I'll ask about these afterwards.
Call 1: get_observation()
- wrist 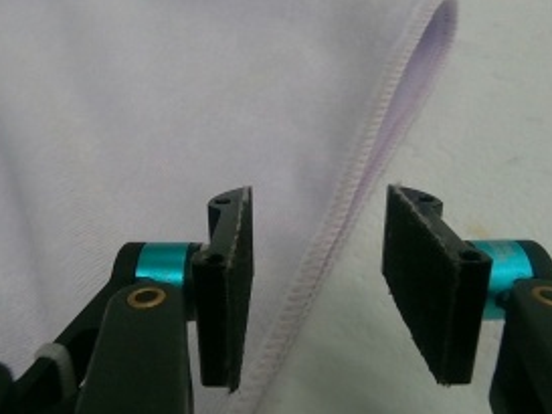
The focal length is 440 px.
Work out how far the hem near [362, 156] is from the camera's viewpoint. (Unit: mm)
I'd say 153 mm.

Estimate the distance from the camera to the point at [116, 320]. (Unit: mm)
Roughly 64 mm.

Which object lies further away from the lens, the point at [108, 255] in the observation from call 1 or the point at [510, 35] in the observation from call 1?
The point at [510, 35] in the observation from call 1 sits farther back.

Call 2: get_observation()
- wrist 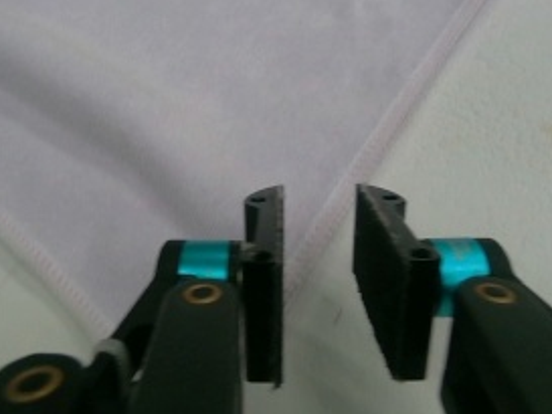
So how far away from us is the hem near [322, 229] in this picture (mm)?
Around 138 mm.

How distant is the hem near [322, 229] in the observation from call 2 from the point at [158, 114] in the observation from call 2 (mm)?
My estimate is 82 mm.

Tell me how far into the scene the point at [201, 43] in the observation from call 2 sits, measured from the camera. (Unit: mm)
The camera is 192 mm from the point at [201, 43] in the observation from call 2.

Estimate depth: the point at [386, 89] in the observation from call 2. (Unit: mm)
167 mm from the camera.

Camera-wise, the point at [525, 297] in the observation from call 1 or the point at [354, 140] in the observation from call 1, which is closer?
That would be the point at [525, 297] in the observation from call 1.

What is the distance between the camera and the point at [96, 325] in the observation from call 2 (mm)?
It's 128 mm away.

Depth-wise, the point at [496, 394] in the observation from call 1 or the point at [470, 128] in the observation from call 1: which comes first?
The point at [496, 394] in the observation from call 1, I think.

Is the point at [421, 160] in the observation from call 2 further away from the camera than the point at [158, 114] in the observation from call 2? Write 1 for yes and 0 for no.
0

